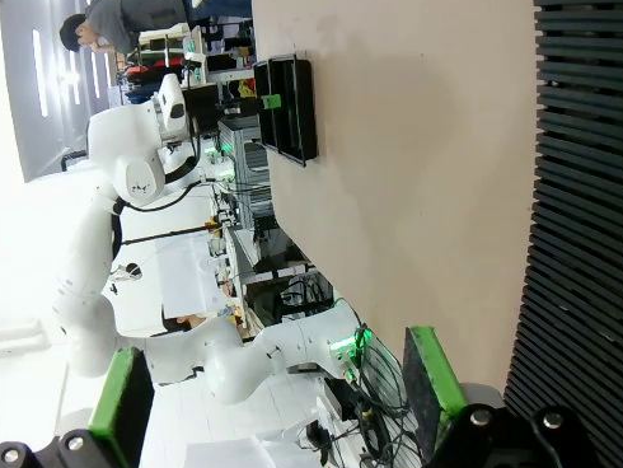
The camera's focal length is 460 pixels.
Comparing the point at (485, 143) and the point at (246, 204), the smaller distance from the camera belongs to the point at (485, 143).
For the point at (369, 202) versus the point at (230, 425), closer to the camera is the point at (369, 202).
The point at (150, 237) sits 9.4 feet from the camera.
